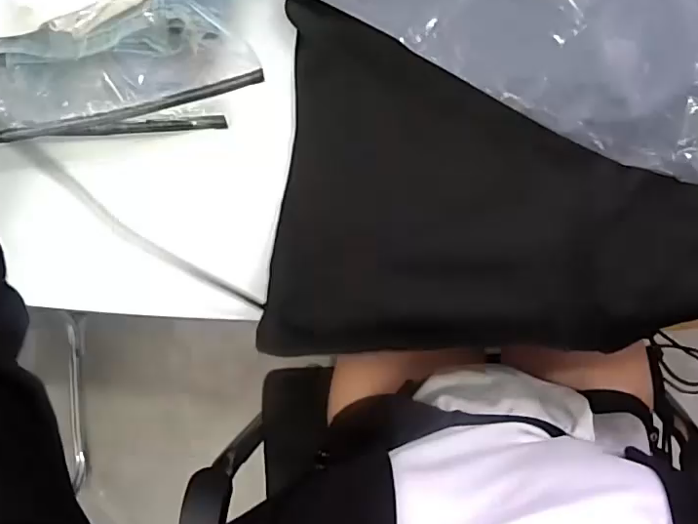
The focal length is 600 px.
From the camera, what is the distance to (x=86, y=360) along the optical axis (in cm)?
115.7

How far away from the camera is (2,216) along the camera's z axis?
1.532 feet

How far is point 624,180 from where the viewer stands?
0.37m

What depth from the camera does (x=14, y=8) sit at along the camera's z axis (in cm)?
39.1

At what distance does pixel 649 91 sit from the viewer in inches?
13.62

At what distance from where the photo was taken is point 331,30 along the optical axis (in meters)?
0.41

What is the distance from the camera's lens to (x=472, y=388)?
1.570ft
